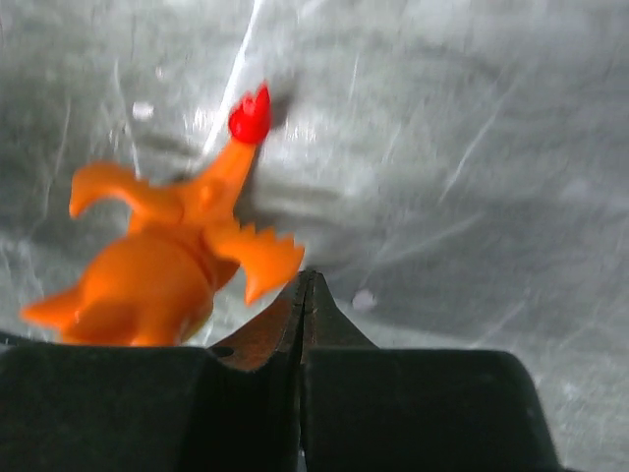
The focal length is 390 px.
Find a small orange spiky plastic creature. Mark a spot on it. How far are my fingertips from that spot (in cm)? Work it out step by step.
Where the fingertips would meet: pixel (307, 282), depth ≈ 14.9 cm
Small orange spiky plastic creature: pixel (144, 292), depth ≈ 10.3 cm
Forward = object depth - fingertip depth = 10.3 - 14.9 = -4.6 cm
Right of the fingertips ≈ -4.2 cm
Down from the fingertips ≈ -0.3 cm
Straight-line distance = √(forward² + right² + down²) = √((-4.6)² + (-4.2)² + (-0.3)²) = 6.2 cm
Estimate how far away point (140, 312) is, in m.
0.101
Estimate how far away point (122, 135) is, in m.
0.138
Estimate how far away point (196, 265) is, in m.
0.116
